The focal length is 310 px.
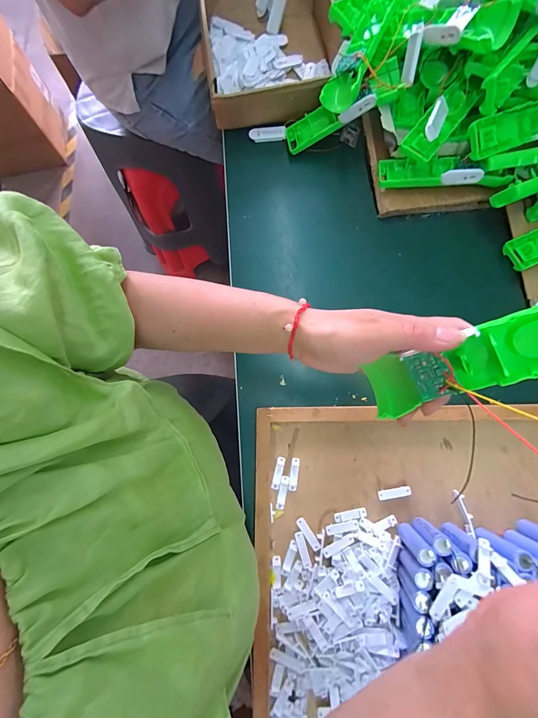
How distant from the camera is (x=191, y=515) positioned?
0.247m

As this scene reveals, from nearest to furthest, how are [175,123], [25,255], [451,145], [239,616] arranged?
[25,255] → [239,616] → [451,145] → [175,123]

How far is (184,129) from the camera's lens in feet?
2.192

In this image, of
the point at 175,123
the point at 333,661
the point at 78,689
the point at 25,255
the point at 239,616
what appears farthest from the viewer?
the point at 175,123

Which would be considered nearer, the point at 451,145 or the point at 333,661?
the point at 333,661

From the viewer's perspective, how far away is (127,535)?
0.207 meters

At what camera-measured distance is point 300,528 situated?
0.354m

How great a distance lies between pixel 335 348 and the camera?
22.1 cm

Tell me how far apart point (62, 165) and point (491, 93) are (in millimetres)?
1794

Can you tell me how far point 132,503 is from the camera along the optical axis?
205mm

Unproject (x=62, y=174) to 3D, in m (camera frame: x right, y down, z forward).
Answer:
(-0.990, -0.886, 1.486)

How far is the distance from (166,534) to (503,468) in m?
0.384

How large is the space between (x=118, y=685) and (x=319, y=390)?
307 millimetres

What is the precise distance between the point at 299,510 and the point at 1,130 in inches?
73.90

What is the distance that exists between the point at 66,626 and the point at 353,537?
0.287m

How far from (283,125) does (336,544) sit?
0.594 meters

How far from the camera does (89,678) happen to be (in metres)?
0.151

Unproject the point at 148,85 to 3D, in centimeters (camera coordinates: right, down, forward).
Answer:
(-23.9, -54.2, 61.4)

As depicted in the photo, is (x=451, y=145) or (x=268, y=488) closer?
(x=268, y=488)

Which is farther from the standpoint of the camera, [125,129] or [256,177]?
[125,129]

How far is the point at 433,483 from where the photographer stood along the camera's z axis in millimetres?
366

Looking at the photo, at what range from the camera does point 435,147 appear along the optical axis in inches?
15.80

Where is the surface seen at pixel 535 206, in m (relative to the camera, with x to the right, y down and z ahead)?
(0.357, -0.204, 0.414)
